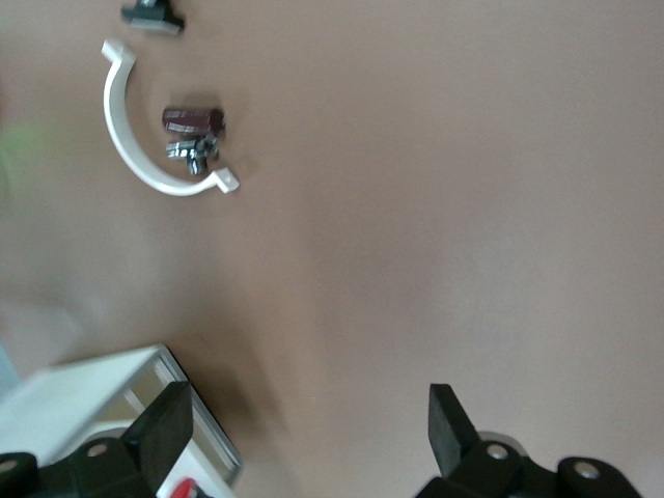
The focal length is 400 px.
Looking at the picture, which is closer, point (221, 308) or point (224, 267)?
point (224, 267)

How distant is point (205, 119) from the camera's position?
0.416 metres

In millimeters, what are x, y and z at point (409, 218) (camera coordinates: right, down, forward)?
(77, -36, 419)

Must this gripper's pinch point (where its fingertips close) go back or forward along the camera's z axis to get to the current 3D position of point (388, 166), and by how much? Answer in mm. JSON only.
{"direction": "forward", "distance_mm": 238}

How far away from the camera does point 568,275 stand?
1.292ft

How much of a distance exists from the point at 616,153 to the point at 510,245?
0.384ft

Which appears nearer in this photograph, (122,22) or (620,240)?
(620,240)

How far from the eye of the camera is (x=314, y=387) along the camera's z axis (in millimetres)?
576

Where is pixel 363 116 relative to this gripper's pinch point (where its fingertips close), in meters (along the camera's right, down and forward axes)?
(0.038, -0.195, 0.224)

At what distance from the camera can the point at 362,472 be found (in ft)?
2.065

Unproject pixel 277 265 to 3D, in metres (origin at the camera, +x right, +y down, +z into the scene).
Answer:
(-0.072, 0.014, 0.500)

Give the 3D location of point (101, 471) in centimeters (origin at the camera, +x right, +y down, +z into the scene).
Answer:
(-5.6, 5.3, 9.6)

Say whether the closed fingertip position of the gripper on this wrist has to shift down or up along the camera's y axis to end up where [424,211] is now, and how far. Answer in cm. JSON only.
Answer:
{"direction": "up", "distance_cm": 10.5}

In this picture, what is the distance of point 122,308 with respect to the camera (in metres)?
0.635

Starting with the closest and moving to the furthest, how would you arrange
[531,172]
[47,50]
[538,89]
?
1. [538,89]
2. [531,172]
3. [47,50]

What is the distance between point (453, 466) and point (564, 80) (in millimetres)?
329

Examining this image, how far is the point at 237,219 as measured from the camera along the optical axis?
0.489 m

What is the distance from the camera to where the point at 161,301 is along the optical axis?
597 mm

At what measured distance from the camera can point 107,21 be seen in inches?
16.81

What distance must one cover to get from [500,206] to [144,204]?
432 millimetres

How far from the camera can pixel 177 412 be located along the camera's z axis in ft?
0.453

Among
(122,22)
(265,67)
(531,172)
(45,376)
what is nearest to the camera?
(531,172)

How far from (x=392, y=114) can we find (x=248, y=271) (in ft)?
0.873

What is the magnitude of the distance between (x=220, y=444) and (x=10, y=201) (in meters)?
0.510

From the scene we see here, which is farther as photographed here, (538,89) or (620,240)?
(620,240)

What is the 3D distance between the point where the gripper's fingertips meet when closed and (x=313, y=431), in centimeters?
50.3

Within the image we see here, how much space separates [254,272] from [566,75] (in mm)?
388
